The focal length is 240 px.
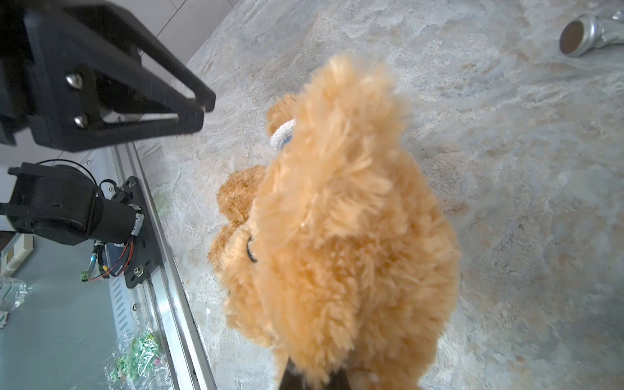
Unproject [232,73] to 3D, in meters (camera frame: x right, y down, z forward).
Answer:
(-0.146, -0.206, 0.449)

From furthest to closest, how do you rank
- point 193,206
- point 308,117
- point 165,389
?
point 193,206 > point 165,389 > point 308,117

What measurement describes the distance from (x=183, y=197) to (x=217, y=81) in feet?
0.701

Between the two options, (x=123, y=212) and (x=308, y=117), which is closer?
(x=308, y=117)

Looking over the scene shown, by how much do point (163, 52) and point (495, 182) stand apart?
0.292 m

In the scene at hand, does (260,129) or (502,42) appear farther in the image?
(260,129)

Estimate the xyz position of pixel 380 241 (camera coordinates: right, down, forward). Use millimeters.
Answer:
(21, 14, 73)

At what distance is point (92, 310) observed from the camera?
15.81 inches

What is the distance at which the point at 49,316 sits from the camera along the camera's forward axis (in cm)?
44.9

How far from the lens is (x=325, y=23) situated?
1.266ft

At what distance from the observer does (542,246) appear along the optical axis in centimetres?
19.8

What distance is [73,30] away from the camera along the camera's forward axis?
128 millimetres

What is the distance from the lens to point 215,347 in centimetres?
29.0

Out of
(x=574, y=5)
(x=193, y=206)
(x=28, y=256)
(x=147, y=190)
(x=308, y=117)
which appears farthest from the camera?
(x=28, y=256)

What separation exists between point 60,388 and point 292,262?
1.896 ft

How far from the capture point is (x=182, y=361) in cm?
30.1

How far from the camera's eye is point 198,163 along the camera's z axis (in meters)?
0.411

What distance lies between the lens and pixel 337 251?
0.230ft

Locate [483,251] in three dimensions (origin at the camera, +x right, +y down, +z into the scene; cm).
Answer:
(15.0, 4.7, 21.2)

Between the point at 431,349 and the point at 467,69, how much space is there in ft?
0.939

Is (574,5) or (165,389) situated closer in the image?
(574,5)

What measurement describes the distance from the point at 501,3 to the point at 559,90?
0.391 ft

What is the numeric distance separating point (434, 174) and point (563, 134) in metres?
0.104
